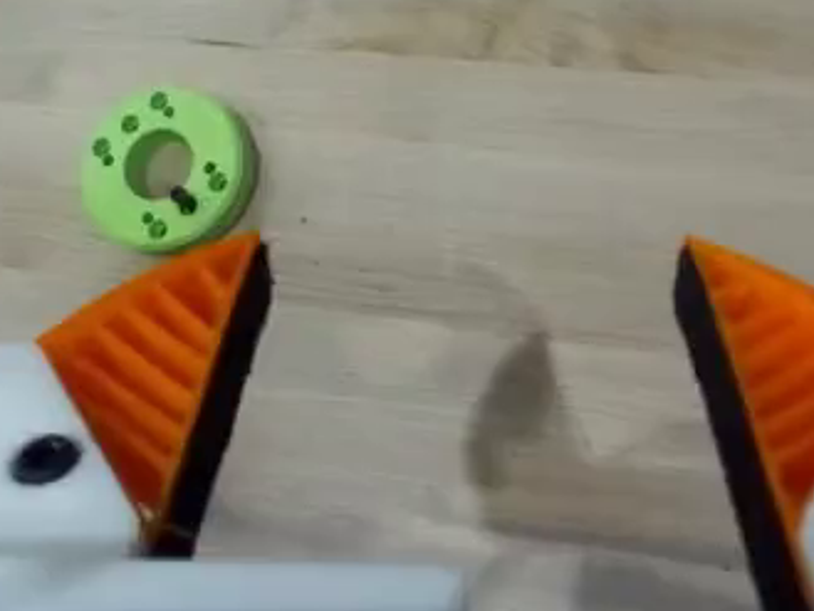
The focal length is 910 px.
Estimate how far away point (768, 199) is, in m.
0.424
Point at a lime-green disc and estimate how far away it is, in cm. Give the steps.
Position in the image: (159, 223)
Opposite edges: (82, 170), (256, 170)
Size in the image = 256 - 82 = 174 px
Actual size: about 9.1 cm
Distance = focal length * actual size / size in the image = 910 * 9.1 / 174 = 47.6 cm
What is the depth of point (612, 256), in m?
0.430
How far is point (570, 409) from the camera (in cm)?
41.7
